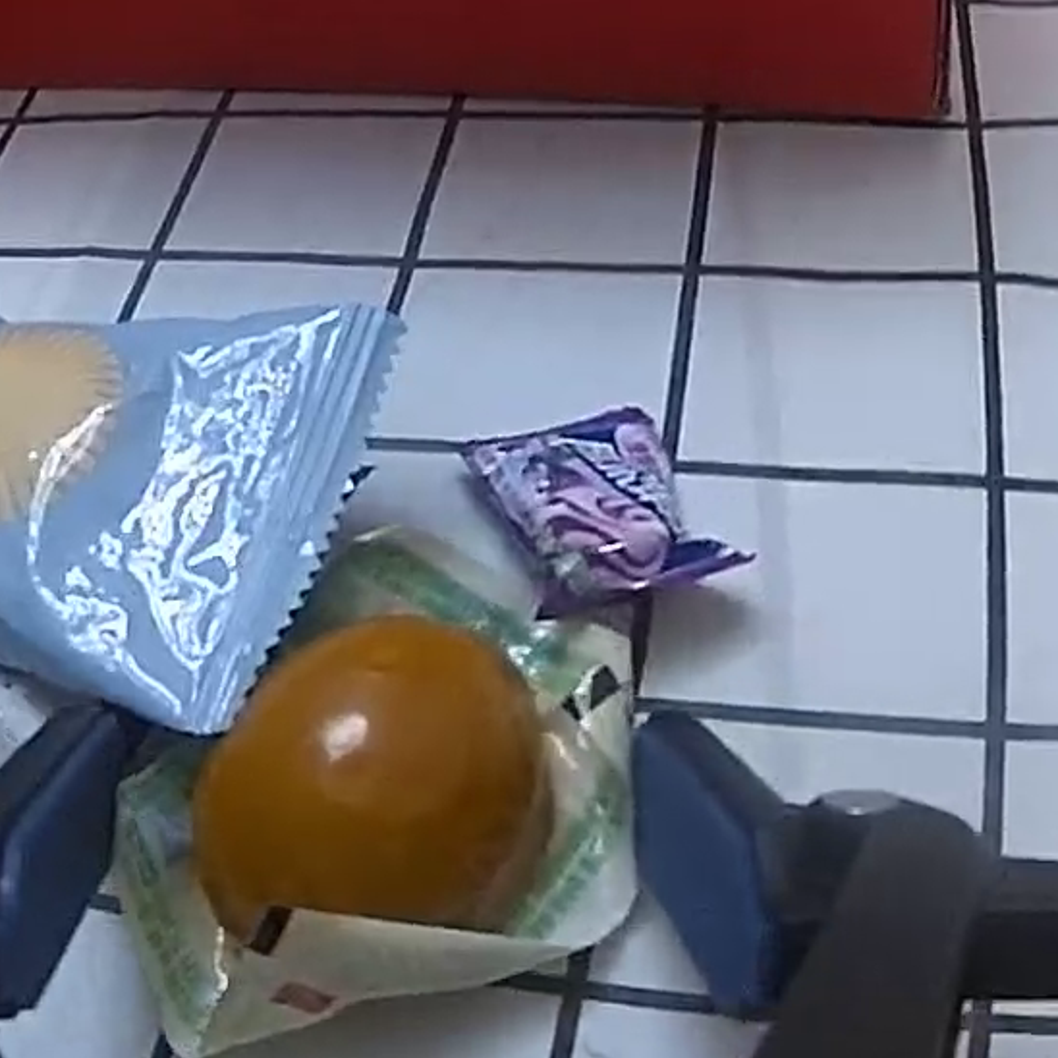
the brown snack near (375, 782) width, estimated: 3.4 cm
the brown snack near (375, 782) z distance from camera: 13.4 cm
